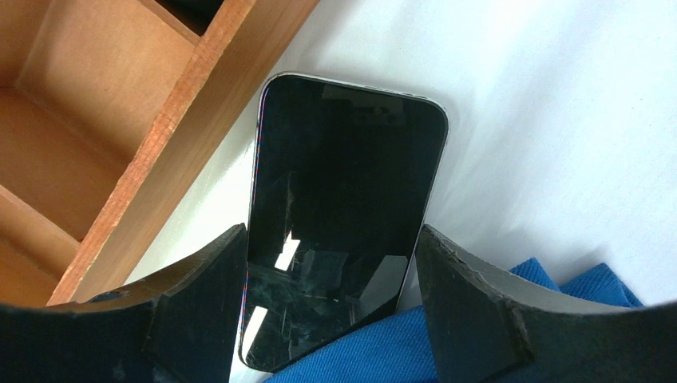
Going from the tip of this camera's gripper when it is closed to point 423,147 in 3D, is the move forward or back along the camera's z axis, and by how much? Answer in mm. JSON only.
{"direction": "back", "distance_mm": 20}

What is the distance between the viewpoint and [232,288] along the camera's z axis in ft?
0.39

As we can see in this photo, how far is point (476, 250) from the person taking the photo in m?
0.15

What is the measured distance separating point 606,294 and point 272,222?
137 millimetres

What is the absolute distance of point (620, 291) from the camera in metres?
0.14

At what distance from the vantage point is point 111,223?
0.12 m

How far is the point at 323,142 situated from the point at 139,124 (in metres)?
0.09

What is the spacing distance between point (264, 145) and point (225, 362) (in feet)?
0.25

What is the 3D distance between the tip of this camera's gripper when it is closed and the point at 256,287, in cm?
4.2

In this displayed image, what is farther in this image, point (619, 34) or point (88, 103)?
point (88, 103)

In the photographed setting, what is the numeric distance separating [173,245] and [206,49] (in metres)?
0.11

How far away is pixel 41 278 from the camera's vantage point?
180 millimetres

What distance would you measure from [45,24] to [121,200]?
0.09 metres

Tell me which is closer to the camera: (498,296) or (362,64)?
(498,296)

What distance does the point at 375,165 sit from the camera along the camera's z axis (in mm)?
132

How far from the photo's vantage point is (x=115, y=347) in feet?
0.19

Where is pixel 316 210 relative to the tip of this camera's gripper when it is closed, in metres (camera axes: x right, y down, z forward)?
(-0.007, -0.010, -0.011)

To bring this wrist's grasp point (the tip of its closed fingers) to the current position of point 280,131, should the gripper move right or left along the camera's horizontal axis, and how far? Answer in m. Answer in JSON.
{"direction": "left", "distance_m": 0.019}

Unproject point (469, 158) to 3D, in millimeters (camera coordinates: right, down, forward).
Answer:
(54, -14, 139)

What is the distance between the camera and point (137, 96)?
0.15 m

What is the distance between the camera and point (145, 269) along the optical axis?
0.18 m

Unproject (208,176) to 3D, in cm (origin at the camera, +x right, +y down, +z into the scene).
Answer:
(-5.9, -0.7, 15.8)

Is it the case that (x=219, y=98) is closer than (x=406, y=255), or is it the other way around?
(x=219, y=98)

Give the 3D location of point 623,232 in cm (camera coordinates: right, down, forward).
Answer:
(11.7, 1.6, 13.9)

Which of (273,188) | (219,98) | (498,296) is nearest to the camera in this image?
(498,296)

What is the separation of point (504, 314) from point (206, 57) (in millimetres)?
97

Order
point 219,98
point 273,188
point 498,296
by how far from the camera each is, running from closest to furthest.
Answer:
point 498,296, point 219,98, point 273,188
